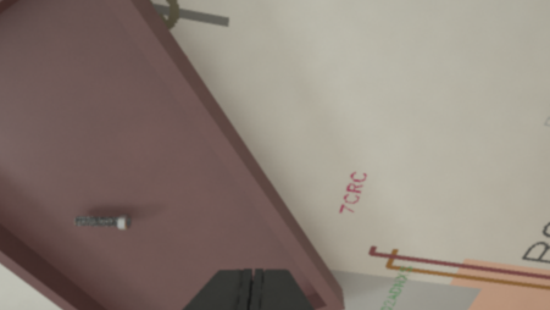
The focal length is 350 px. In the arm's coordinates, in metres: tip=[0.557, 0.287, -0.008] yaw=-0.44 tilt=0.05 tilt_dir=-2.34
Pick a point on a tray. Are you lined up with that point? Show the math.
Tray: pixel (88, 140)
Where the gripper would land: (272, 140)
Error right in the image ≈ -0.084 m
Error up in the image ≈ 0.002 m
Image right, in the arm's axes = (cos(yaw), sin(yaw)) = (cos(-0.44), sin(-0.44)) = (0.905, -0.426)
Image up, in the arm's axes = (-sin(yaw), cos(yaw)) = (0.426, 0.905)
Move = error right × image right + error up × image up = -0.084 × (0.905, -0.426) + 0.002 × (0.426, 0.905) = (-0.075, 0.038) m
Target = tip + move = (0.557, 0.287) + (-0.075, 0.038) = (0.482, 0.325) m
Length of the move = √((-0.075)² + 0.038²) = 0.084 m
Lined up (within 0.02 m)? 0.084 ≥ 0.02, so no
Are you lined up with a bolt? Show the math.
Bolt: pixel (111, 221)
Where the gripper would land: (272, 140)
Error right in the image ≈ -0.082 m
Error up in the image ≈ -0.041 m
Image right, in the arm's axes = (cos(yaw), sin(yaw)) = (cos(-0.44), sin(-0.44)) = (0.905, -0.426)
Image up, in the arm's axes = (-sin(yaw), cos(yaw)) = (0.426, 0.905)
Move = error right × image right + error up × image up = -0.082 × (0.905, -0.426) + (-0.041) × (0.426, 0.905) = (-0.092, -0.002) m
Target = tip + move = (0.557, 0.287) + (-0.092, -0.002) = (0.465, 0.285) m
Length of the move = √((-0.092)² + (-0.002)²) = 0.092 m
Lined up (within 0.02 m)? 0.092 ≥ 0.02, so no
